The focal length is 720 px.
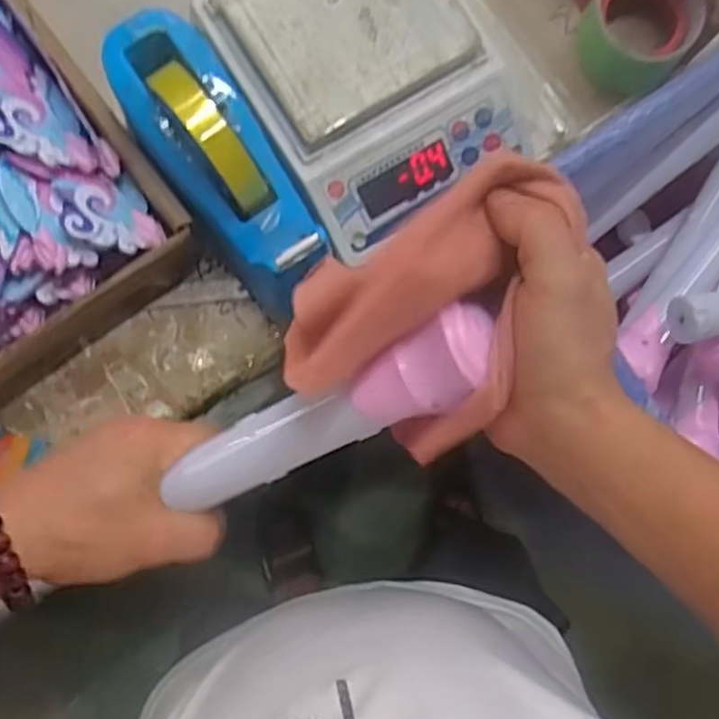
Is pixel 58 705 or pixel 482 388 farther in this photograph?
pixel 58 705

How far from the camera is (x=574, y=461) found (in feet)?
0.97

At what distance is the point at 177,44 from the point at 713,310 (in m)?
0.40

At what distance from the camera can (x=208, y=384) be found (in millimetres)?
548

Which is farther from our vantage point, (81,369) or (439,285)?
(81,369)

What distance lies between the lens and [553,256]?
27.6 cm

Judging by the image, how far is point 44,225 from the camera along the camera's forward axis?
0.50 m

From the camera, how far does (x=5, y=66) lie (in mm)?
525

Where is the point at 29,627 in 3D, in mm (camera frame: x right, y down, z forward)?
(-532, 435, 1170)

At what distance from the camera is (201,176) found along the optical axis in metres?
0.49

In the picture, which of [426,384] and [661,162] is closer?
[426,384]

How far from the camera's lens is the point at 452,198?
0.28 meters

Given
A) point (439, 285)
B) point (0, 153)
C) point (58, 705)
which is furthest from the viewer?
point (58, 705)

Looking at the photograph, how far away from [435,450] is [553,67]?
0.42 meters

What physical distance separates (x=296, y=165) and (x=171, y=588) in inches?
35.37

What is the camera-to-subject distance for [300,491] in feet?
3.91

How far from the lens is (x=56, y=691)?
3.858 feet

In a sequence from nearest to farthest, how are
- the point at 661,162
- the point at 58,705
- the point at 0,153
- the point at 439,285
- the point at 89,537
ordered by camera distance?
the point at 439,285, the point at 89,537, the point at 0,153, the point at 661,162, the point at 58,705

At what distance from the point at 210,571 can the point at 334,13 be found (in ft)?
3.08

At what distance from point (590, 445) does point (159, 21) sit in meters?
0.39

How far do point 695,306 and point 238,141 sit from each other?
0.32 metres

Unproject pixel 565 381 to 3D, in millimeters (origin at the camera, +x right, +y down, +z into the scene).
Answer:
(83, 9, 284)

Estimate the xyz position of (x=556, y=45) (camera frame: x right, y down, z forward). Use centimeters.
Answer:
(16.3, -25.6, 59.9)
